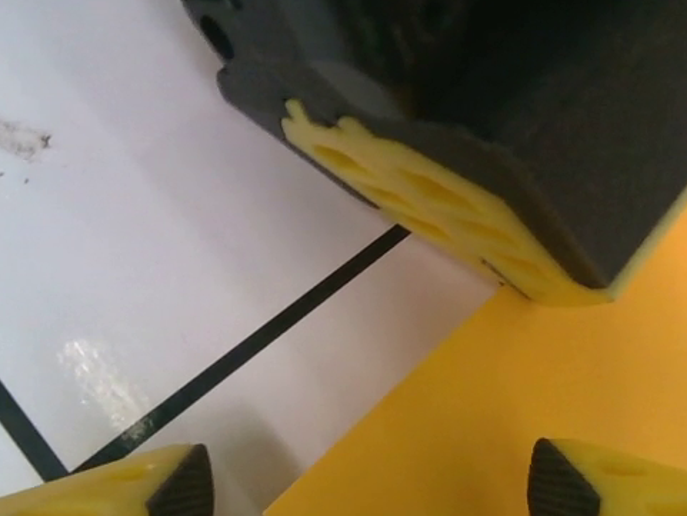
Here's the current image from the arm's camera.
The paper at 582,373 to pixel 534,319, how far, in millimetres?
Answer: 17 millimetres.
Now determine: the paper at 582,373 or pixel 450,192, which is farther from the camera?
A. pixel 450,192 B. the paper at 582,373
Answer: B
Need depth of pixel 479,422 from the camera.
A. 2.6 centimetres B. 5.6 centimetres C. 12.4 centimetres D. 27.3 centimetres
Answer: C
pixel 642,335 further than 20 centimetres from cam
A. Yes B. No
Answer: B
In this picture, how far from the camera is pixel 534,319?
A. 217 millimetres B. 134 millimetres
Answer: B
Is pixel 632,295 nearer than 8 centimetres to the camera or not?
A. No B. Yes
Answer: A
